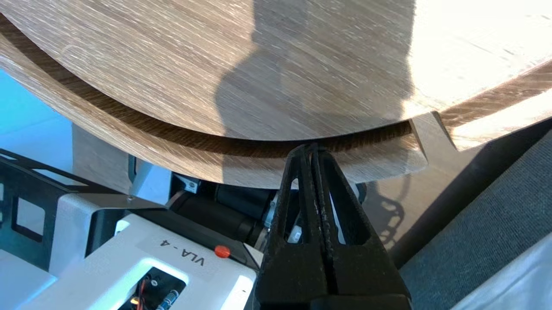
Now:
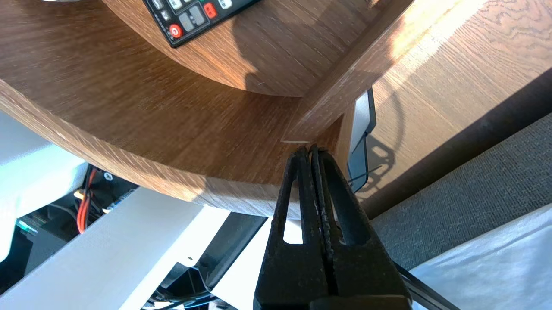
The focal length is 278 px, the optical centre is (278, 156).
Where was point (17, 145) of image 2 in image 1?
[99, 283]
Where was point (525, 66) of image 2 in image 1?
hidden
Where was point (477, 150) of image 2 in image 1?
[477, 192]
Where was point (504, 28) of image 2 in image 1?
hidden
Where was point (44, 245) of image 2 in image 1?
out of view
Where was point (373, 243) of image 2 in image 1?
on the gripper
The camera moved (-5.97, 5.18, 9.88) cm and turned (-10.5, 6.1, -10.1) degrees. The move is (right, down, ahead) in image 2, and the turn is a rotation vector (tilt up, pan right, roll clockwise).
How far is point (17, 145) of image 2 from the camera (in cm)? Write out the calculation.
In image 1: (99, 283)
Lens distortion: too large to triangulate
Estimated depth: about 18.2 cm
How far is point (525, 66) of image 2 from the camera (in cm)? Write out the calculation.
In image 1: hidden, so can't triangulate
Estimated depth: about 52.0 cm
